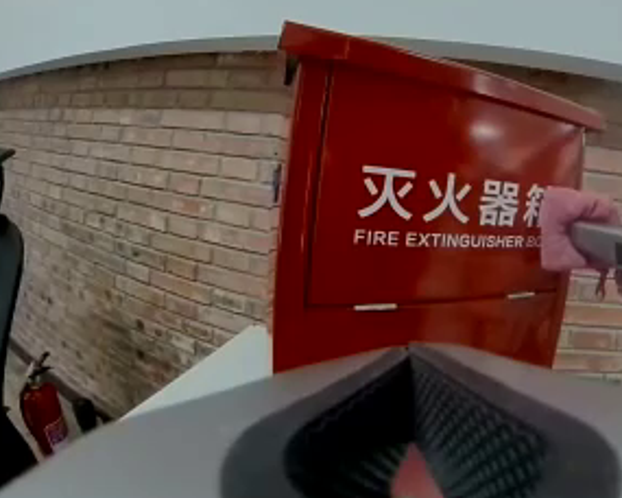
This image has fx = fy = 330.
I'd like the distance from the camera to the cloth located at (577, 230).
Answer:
Close to 24.0 cm.
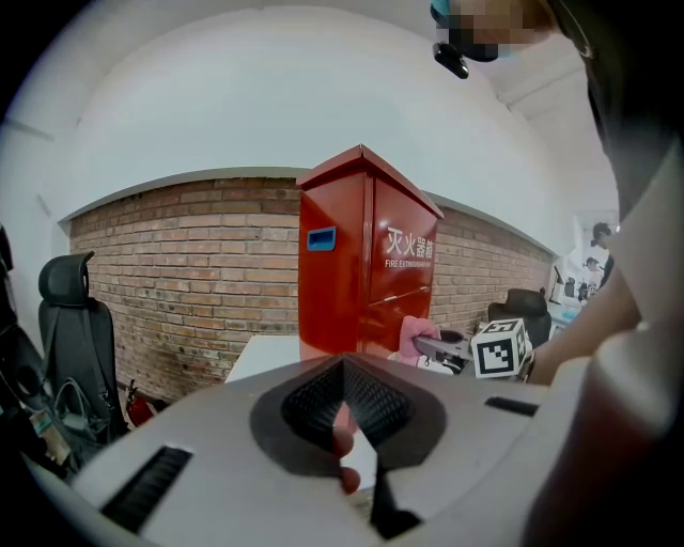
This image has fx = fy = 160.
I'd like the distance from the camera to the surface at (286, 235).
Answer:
Close to 65.5 cm.
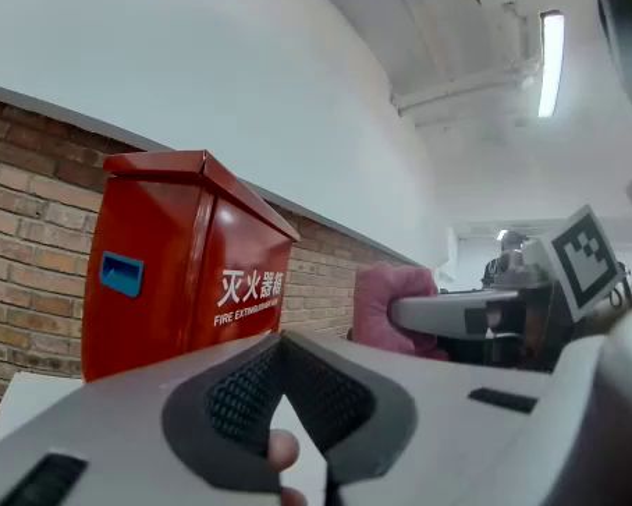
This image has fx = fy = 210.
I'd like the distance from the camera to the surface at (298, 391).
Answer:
Close to 9.8 cm.
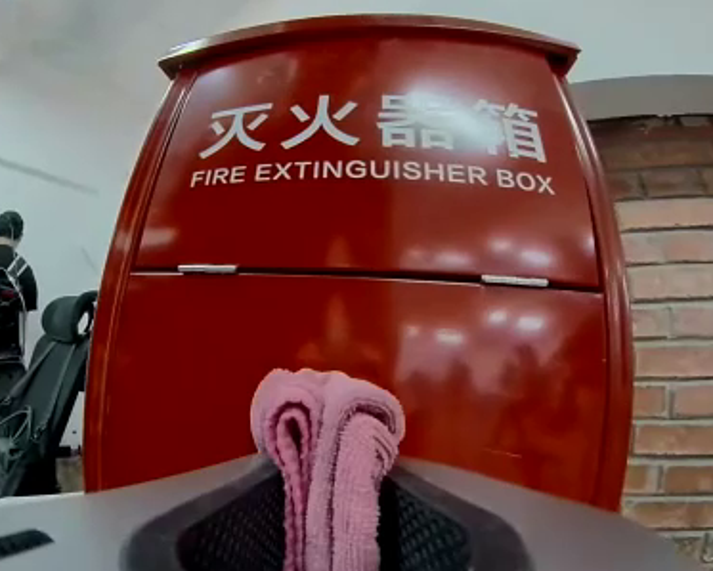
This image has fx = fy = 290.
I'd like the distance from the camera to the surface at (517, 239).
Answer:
Close to 14.6 cm.
